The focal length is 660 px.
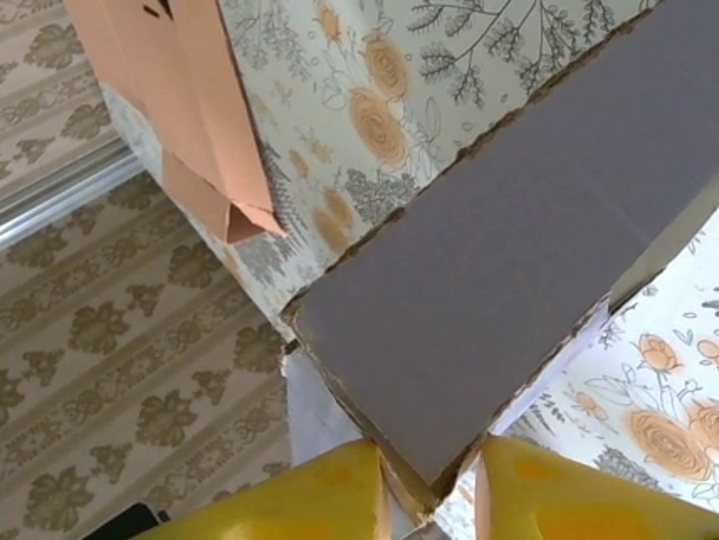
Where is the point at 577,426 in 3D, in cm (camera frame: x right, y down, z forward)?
(11.3, 8.1, 33.6)

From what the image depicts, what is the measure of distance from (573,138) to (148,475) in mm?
790

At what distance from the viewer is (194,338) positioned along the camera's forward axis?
857 millimetres

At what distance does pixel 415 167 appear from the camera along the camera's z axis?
30.8 cm

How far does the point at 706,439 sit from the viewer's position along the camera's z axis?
0.833 feet

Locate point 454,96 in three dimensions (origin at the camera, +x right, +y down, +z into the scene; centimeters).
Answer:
(3.7, -6.8, 25.0)

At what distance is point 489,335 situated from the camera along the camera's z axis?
90 millimetres

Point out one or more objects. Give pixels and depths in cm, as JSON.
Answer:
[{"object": "box", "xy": [556, 239], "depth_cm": 9.4}]

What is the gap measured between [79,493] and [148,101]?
0.481 m

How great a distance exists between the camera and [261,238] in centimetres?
60.4

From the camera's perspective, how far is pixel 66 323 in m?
0.845

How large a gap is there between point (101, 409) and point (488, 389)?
2.647 feet

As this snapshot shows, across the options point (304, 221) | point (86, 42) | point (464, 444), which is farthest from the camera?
point (86, 42)

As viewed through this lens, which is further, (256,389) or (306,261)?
(256,389)

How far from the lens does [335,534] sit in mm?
70

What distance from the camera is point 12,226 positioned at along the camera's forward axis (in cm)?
85.3

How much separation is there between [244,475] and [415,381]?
0.768 m

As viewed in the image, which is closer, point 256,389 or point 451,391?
point 451,391
